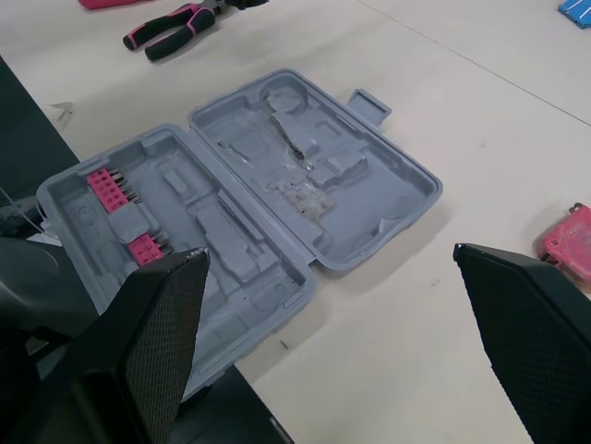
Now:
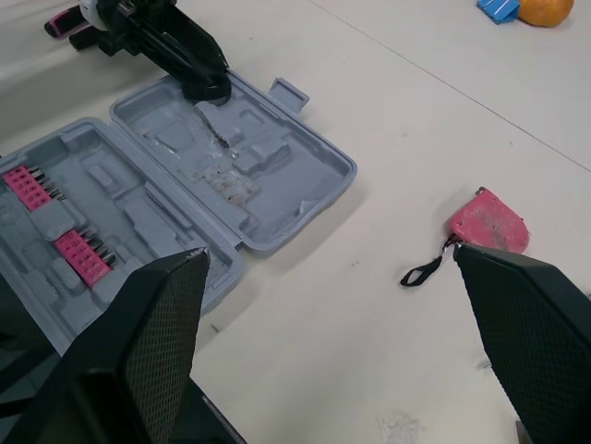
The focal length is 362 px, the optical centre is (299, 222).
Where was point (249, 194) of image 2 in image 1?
[324, 209]
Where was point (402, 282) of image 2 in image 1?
hidden
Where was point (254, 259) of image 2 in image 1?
[327, 278]
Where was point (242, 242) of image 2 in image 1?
[316, 260]
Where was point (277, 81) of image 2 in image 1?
[357, 92]
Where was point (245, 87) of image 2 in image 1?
[322, 97]
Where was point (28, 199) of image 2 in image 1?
[107, 200]
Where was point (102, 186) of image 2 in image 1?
[176, 192]
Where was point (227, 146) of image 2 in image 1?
[302, 158]
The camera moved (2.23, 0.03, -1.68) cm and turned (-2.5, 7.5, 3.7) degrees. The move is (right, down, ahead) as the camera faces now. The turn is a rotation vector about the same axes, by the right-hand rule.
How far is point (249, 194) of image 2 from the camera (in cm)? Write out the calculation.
Match in image 1: (324, 209)
Lens distortion: small
With the camera's turn undone = (324, 209) rotated by (2.5, -7.5, -3.7) degrees = (275, 193)
Parallax in x = 275 − 249 = 26 px
Pixels from centre = 275 − 299 = -24 px
Depth = (focal length × move right − pixels from centre × move ahead) ÷ parallax = (362 × 2.23 − (-24) × (-1.68)) ÷ 26 = (807.26 − 40.32) ÷ 26 = 766.94 ÷ 26 = 29.5 cm
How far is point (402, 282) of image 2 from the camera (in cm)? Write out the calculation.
Match in image 1: hidden, so can't triangulate
Depth by eye ≈ 27.3 cm
